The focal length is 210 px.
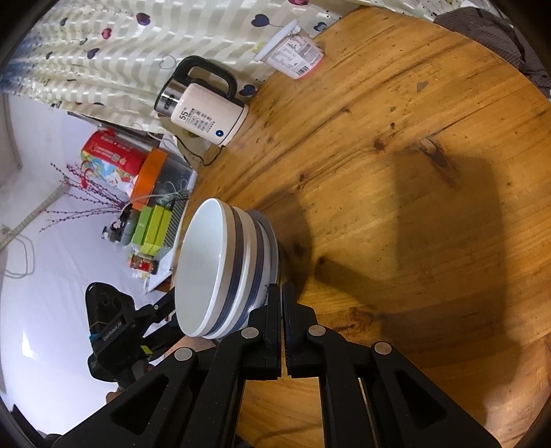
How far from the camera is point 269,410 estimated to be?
142 mm

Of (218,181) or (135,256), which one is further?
(135,256)

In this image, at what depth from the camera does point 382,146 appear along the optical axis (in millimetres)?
144

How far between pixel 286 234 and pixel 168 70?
1.947 ft

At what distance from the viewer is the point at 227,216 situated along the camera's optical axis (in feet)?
0.453

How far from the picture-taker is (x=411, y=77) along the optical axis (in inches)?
5.06

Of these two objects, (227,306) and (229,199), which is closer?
(227,306)

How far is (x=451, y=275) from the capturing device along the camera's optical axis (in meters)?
0.082

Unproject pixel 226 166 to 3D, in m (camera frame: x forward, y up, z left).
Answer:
(0.452, 0.152, 0.110)

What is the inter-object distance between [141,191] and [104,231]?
2.066 feet

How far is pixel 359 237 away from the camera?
14.1cm

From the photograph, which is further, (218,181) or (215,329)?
(218,181)

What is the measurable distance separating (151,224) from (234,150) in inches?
17.60

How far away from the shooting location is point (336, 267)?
14.9cm

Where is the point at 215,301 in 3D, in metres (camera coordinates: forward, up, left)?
(0.116, -0.039, 0.035)

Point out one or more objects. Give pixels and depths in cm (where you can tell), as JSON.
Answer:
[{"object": "bowls", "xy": [214, 269]}, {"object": "red tin", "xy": [110, 159], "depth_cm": 63.1}]

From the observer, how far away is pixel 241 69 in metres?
0.455

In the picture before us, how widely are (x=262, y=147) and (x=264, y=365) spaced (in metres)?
0.324
